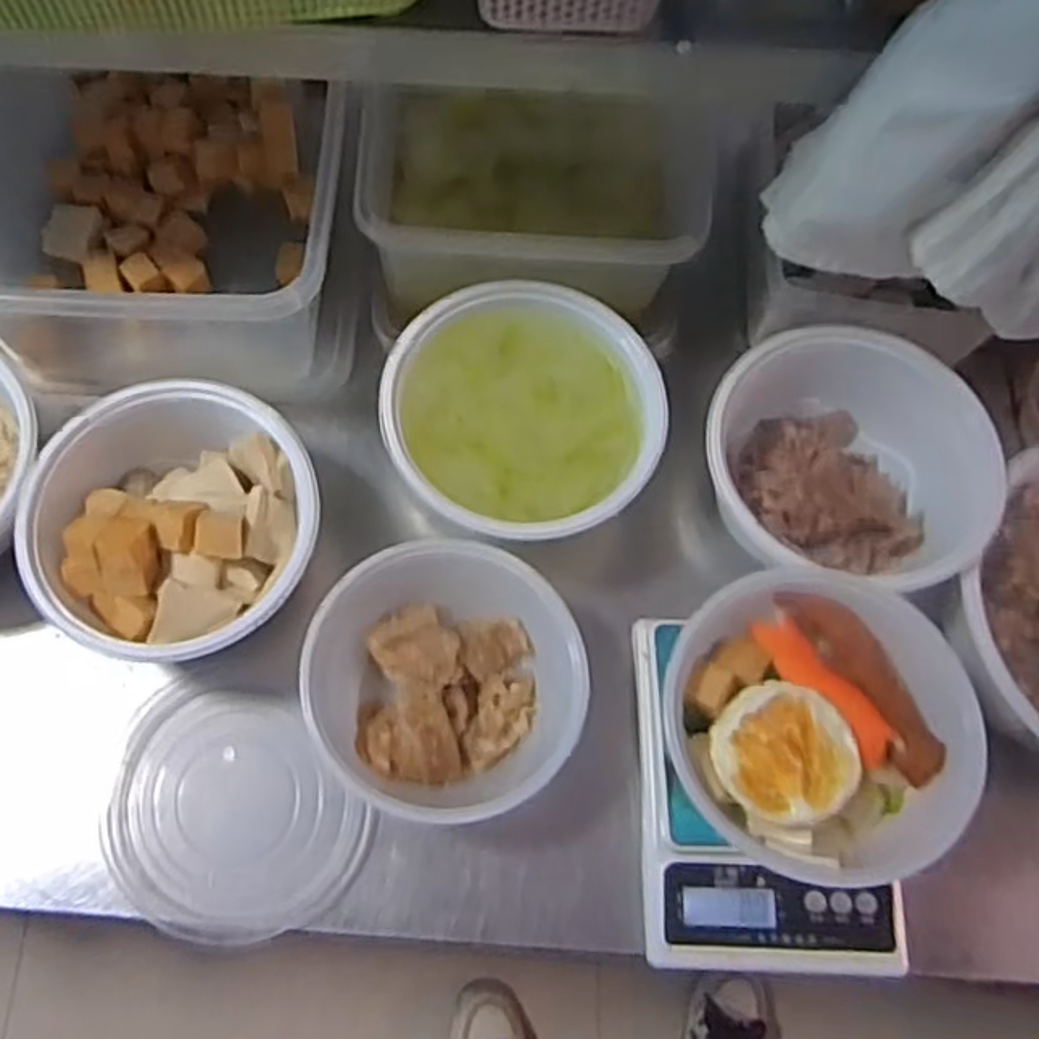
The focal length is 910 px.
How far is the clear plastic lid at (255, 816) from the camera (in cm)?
58.1
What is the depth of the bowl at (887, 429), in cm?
61.1
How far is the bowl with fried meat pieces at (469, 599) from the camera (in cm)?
56.8
